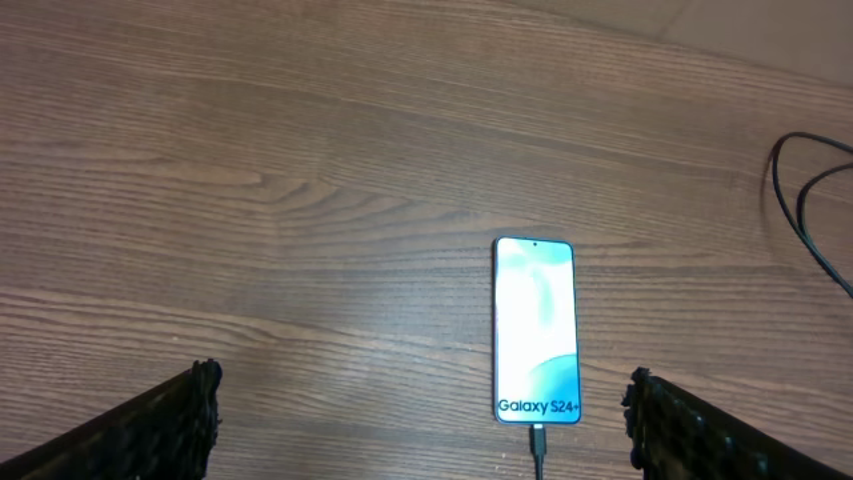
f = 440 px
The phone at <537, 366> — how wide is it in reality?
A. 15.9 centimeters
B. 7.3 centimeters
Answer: B.
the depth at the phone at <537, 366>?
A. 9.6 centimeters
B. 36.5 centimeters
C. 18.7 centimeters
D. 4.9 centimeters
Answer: B.
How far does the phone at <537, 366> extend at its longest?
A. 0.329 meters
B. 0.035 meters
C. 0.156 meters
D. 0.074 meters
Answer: C.
